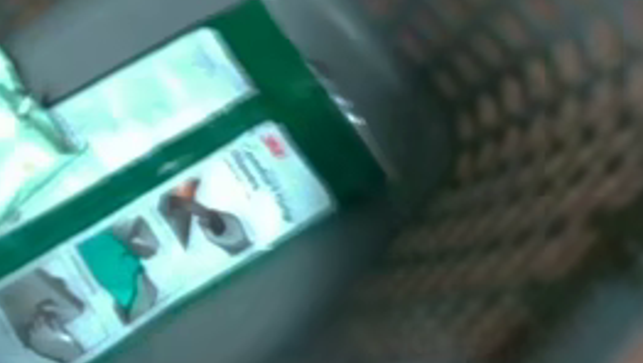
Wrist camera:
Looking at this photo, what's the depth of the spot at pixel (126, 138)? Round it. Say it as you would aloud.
Forty-three centimetres
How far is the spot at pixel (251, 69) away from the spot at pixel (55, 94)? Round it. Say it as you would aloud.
Eleven centimetres
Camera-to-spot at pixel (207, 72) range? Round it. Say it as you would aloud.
Forty-six centimetres
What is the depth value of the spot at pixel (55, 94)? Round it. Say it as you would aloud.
Forty-three centimetres
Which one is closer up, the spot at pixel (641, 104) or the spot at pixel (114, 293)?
The spot at pixel (641, 104)
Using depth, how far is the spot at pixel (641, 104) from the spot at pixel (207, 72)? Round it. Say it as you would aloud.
Twenty-three centimetres
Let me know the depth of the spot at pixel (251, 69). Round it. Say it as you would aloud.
Forty-six centimetres
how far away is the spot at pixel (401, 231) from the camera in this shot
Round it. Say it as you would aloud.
Forty-six centimetres
